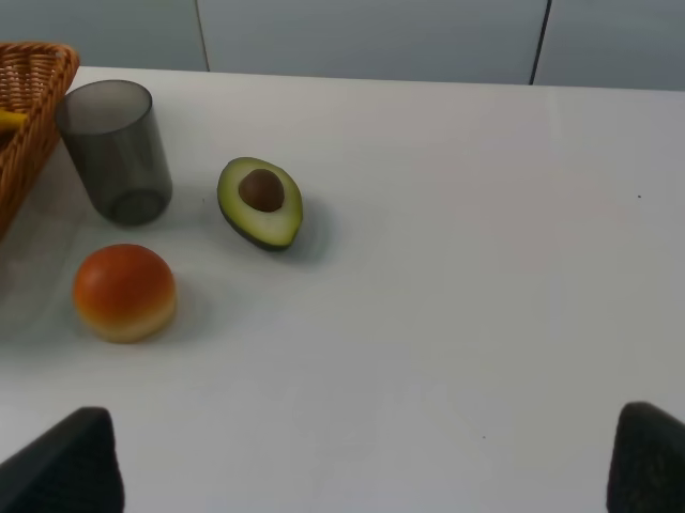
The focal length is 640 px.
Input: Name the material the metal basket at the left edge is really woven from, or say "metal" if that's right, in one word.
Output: Wicker
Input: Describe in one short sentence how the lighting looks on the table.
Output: The lighting is soft and even, with faint shadows beside the objects.
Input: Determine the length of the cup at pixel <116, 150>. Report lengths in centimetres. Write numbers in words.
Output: Nine centimetres.
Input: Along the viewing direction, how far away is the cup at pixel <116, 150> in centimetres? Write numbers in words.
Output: Thirty-six centimetres.
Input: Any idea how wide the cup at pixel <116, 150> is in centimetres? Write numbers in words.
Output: Five centimetres.
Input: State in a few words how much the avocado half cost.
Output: Can't tell from the photo
